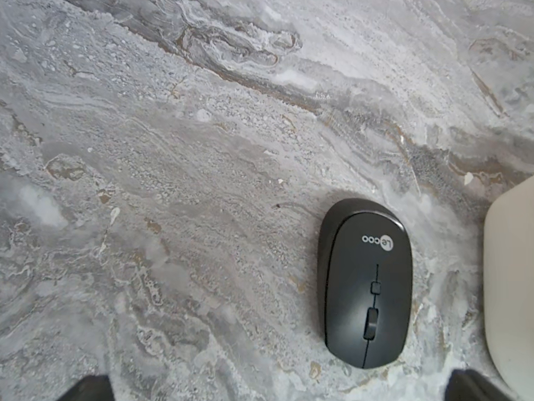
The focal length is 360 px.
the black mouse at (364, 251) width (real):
2.2 inches
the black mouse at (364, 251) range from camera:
8.3 inches
